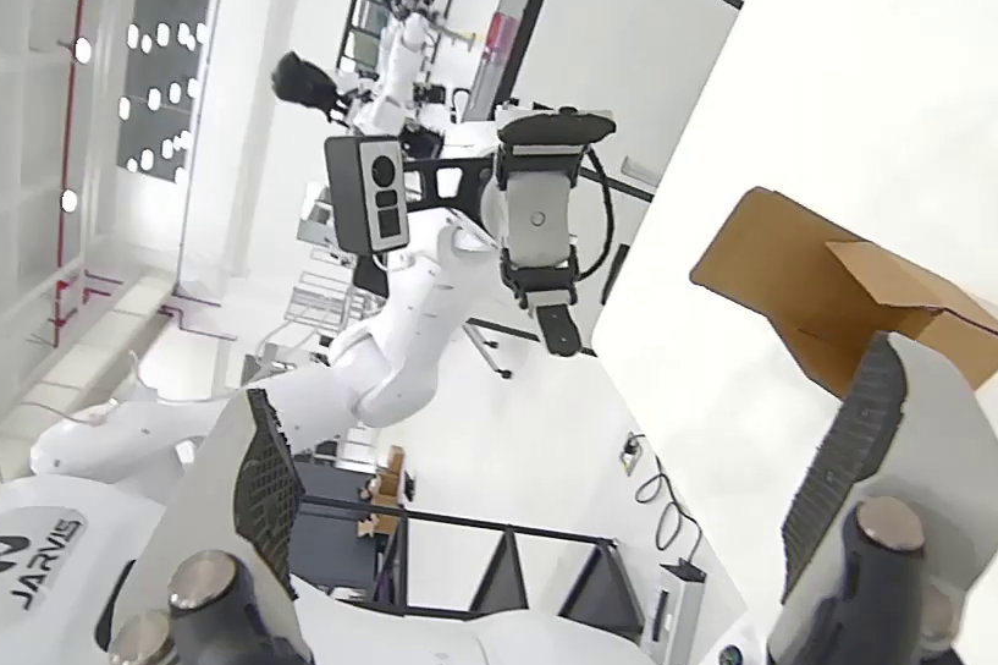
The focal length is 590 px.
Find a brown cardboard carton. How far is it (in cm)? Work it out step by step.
Position in the image: (827, 286)
Edge pixels: (818, 382), (886, 249)
Apparent size = √((886 − 818)² + (382 − 249)²) = 149 px
Actual size ≈ 9.5 cm
Distance from the camera = focal length × actual size / apparent size = 590 × 9.5 / 149 = 37.6 cm
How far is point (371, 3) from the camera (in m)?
5.481
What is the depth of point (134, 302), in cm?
602.0
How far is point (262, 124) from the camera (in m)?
5.666
